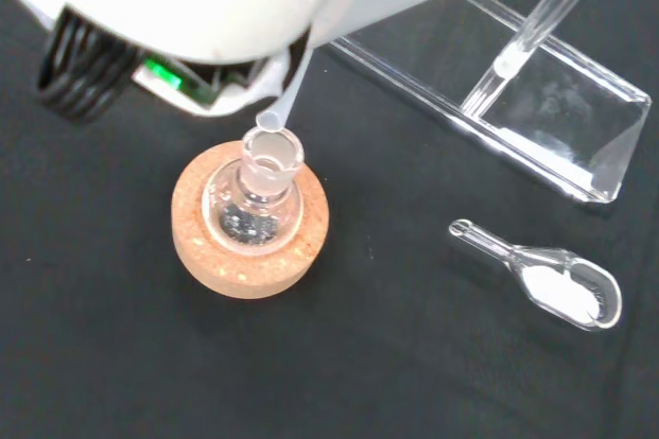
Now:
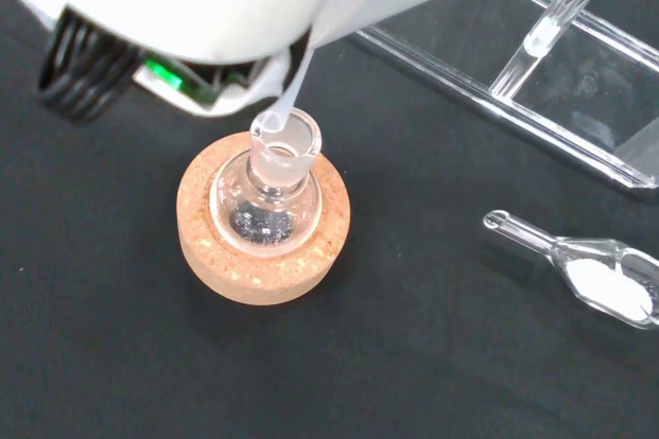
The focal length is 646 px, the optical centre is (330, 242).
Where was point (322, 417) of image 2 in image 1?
[297, 401]
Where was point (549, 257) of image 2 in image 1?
[506, 263]
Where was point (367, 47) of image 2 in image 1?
[350, 63]
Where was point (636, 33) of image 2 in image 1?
[597, 58]
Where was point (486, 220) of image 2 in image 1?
[452, 227]
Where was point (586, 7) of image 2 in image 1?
[553, 32]
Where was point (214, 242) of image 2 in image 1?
[205, 241]
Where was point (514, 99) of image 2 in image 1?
[482, 117]
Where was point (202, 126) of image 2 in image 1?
[197, 133]
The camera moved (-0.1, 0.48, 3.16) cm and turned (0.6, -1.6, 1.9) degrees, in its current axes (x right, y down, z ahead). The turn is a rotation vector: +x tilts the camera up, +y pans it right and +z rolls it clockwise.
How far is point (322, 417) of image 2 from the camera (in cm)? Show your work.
Match in image 1: (297, 401)
Lens distortion: small
Corrected for the turn = (297, 401) rotated by (-0.6, 1.6, -1.9) degrees = (320, 409)
Parallax in y = 409 − 417 = -8 px, too small to triangulate
Depth by eye ≈ 29.5 cm
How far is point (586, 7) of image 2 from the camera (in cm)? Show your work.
Match in image 1: (553, 32)
Lens distortion: small
Corrected for the turn = (553, 32) rotated by (-0.6, 1.6, -1.9) degrees = (566, 30)
Parallax in y = 30 − 7 = 23 px
Pixels from centre = 30 − 242 = -212 px
Depth = (focal length × move down − pixels from centre × move ahead) / parallax = (646 × 0.48 − (-212) × 3.16) / 23 = (310.08 − (-669.92)) / 23 = 980 / 23 = 42.6 cm
